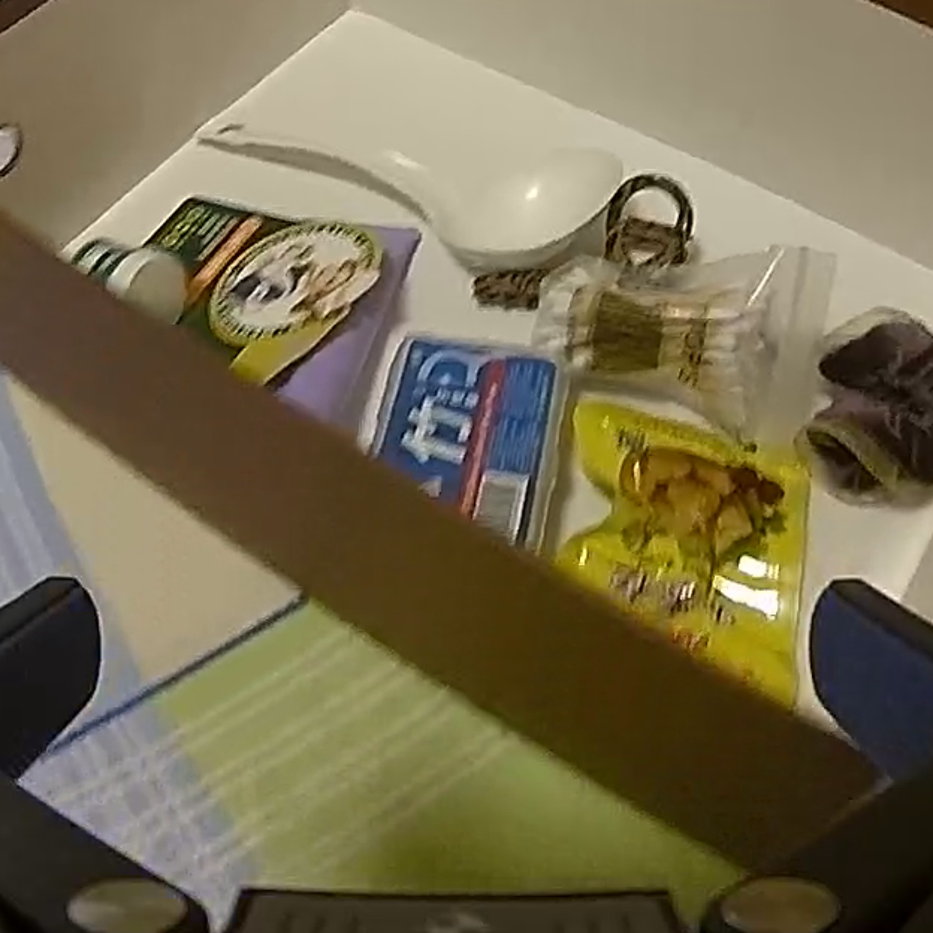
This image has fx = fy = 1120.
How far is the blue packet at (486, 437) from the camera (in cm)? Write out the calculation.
True size ≈ 5.6 cm
Edge pixels: (379, 410), (557, 455)
Size in the image = √((557 - 379)² + (455 - 410)²) = 184 px
Distance = focal length · true size / size in the image = 1120 · 5.6 / 184 = 34.1 cm
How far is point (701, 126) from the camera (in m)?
0.439
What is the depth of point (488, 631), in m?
0.256
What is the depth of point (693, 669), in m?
0.203
